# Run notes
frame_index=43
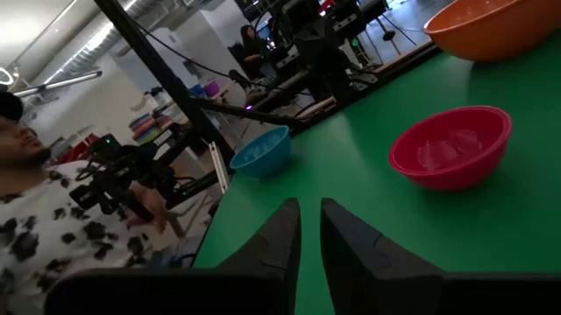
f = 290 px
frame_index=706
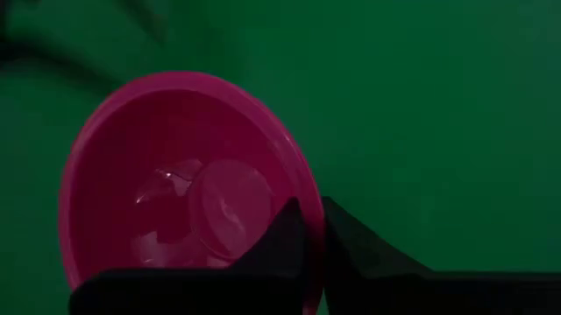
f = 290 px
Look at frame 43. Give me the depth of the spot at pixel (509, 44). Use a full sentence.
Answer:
The range from the camera to the spot at pixel (509, 44) is 16.6 in.
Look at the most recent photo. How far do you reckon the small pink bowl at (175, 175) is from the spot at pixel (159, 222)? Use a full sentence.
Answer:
Measured point to point, the small pink bowl at (175, 175) and the spot at pixel (159, 222) are 1.0 in apart.
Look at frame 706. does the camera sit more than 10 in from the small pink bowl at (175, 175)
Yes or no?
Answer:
no
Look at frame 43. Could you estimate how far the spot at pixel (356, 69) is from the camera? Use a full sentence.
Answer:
Relative to the camera, the spot at pixel (356, 69) sits at a depth of 28.6 in.
